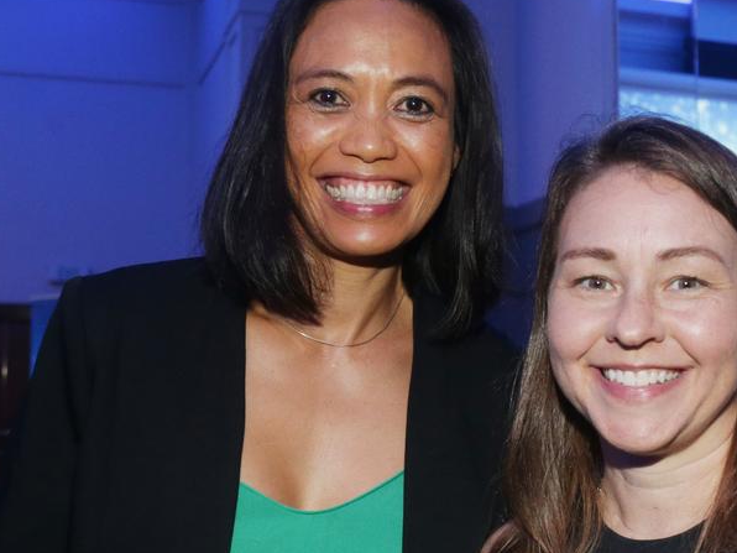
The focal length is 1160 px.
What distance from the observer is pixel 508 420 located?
1.74 meters

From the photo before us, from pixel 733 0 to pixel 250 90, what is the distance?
8.40 ft

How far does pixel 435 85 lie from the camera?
170 centimetres

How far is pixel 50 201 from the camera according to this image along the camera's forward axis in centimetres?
990

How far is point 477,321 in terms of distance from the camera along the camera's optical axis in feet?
6.08

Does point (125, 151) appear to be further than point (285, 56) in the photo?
Yes

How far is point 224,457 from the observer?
155 centimetres

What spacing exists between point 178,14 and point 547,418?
9169 millimetres

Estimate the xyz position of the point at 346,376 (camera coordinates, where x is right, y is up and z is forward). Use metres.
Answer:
(-0.03, -0.15, 1.75)

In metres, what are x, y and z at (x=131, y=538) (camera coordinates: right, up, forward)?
(-0.29, -0.33, 1.50)

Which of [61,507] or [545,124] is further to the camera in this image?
[545,124]

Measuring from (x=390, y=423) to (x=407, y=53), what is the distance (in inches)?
21.1

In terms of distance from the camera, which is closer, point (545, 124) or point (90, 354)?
point (90, 354)

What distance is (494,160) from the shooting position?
188 cm

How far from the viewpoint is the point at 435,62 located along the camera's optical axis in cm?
171

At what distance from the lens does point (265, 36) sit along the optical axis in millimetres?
1791

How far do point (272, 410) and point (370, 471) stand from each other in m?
0.16

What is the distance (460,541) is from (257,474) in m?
0.29

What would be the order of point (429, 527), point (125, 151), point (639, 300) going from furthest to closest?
1. point (125, 151)
2. point (429, 527)
3. point (639, 300)

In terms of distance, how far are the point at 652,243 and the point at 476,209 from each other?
58 cm

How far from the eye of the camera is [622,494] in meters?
1.47

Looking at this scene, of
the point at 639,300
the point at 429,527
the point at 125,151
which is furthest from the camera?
the point at 125,151

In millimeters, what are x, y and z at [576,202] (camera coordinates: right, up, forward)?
(262, 94, 1441)
